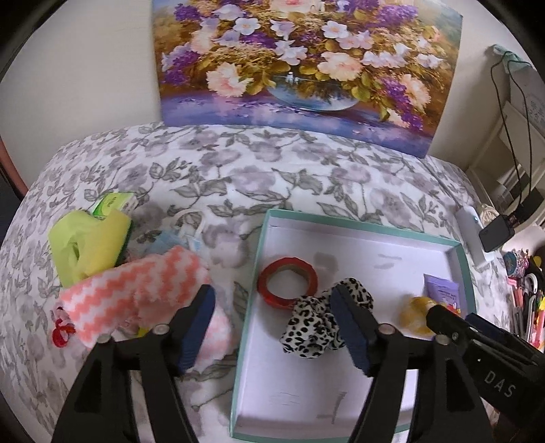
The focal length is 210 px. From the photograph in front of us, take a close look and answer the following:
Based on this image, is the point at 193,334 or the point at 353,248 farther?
the point at 353,248

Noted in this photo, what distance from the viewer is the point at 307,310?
0.493ft

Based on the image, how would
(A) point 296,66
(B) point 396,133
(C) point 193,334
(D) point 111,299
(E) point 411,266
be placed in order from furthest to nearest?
1. (B) point 396,133
2. (A) point 296,66
3. (E) point 411,266
4. (D) point 111,299
5. (C) point 193,334

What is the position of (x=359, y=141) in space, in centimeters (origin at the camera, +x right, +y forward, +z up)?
(17.9, 37.0, 19.0)

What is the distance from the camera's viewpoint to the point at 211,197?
27.1 centimetres

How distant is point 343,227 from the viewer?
0.234m

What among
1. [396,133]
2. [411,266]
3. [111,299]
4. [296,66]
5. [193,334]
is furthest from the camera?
[396,133]

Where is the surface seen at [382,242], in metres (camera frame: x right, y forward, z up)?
(0.142, 0.242, -0.010)

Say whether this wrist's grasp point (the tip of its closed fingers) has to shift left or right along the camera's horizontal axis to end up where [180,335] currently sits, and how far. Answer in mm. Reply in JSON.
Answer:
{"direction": "left", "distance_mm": 36}

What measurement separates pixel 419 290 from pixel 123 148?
1.918 feet

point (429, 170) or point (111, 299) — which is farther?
point (429, 170)

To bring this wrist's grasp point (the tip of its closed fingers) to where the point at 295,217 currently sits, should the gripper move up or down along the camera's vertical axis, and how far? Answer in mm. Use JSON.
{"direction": "up", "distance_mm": 54}

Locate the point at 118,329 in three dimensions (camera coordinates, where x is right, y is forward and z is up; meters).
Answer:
(-0.172, 0.170, -0.107)

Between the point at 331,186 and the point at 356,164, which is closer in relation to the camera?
the point at 331,186

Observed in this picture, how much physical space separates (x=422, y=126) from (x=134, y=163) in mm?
581

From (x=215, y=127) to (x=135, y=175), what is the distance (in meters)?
0.182

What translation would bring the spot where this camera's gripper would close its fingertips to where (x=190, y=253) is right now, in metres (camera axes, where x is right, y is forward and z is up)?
(-0.070, 0.042, 0.018)

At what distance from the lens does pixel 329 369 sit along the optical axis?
16.7 cm

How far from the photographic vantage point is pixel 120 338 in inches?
6.53

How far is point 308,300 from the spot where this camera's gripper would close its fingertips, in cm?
4.3

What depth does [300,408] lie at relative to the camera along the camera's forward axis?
14.6 centimetres

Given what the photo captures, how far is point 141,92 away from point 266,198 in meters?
0.443

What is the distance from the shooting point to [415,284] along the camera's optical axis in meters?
0.214

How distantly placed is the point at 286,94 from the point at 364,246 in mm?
295

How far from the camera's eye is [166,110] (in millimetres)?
349

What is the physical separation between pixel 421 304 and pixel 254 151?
0.323 meters

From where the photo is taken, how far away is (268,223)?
0.796ft
